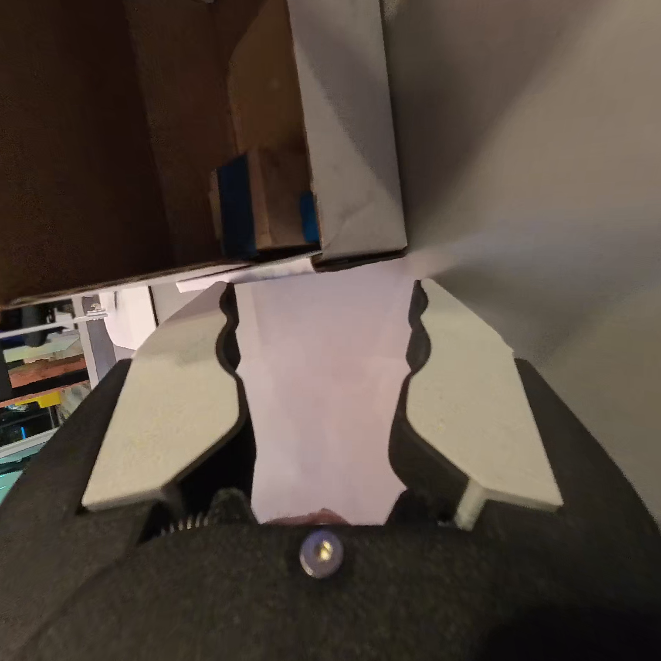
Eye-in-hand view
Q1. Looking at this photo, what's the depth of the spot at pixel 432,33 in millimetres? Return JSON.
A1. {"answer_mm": 117}

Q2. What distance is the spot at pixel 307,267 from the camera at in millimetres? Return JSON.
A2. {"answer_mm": 112}

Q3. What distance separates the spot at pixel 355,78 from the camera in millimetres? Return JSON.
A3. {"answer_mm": 116}

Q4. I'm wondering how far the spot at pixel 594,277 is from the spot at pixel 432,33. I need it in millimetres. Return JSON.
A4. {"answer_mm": 98}

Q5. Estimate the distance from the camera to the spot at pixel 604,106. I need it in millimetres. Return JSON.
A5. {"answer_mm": 94}

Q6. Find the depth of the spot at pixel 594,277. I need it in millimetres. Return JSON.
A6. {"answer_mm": 106}

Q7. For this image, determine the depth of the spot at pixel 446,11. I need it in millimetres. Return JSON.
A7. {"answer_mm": 113}

